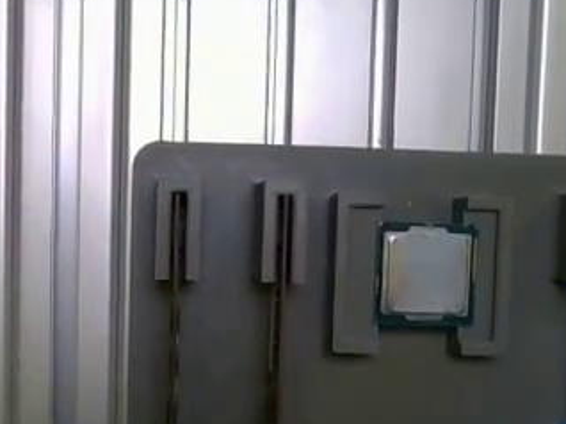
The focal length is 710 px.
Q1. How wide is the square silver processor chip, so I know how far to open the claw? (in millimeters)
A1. Close to 33 mm.

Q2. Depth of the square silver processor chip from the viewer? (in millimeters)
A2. About 250 mm.

